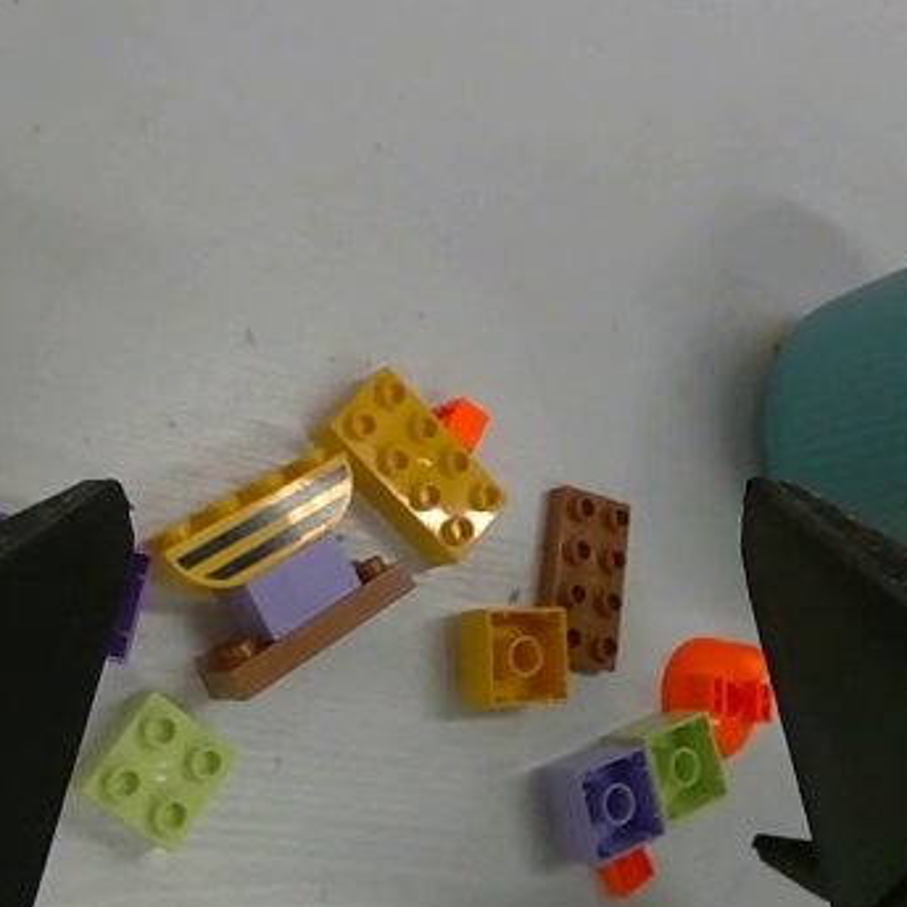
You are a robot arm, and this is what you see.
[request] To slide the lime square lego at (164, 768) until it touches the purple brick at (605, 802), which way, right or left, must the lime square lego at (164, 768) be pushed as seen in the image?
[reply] Right
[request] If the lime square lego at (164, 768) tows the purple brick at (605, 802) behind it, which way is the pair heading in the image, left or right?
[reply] Left
